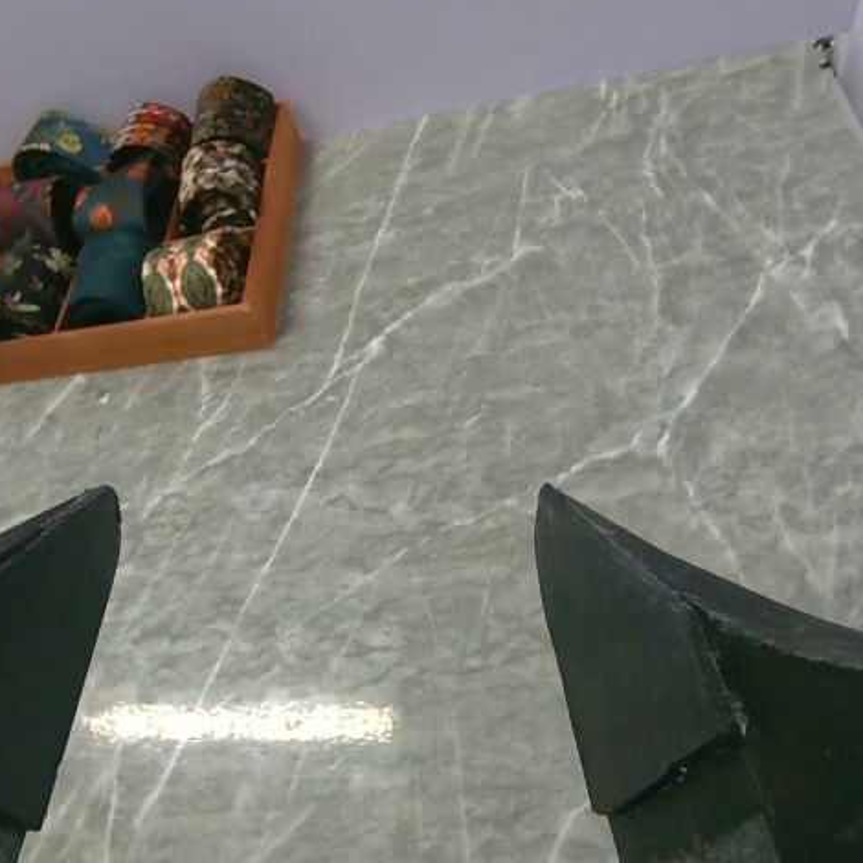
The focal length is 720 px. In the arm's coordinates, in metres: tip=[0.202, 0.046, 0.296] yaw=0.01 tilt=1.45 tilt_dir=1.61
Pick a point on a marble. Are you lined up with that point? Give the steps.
Marble: at (634, 292)
Where the gripper would land if it went straight down: (497, 735)
Error right in the picture ≈ 0.127 m
Error up in the picture ≈ 0.289 m
Picture right, in the arm's axes = (cos(yaw), sin(yaw)) = (cos(0.01), sin(0.01)) = (1.000, 0.010)
Picture up, in the arm's axes = (-sin(yaw), cos(yaw)) = (-0.010, 1.000)
Move = error right · picture right + error up · picture up = 0.127 · (1.000, 0.010) + 0.289 · (-0.010, 1.000) = (0.124, 0.290) m
Target = tip + move = (0.202, 0.046) + (0.124, 0.290) = (0.326, 0.336) m
Length of the move = √(0.124² + 0.290²) = 0.315 m
Lined up (within 0.02 m)? 0.315 ≥ 0.02, so no
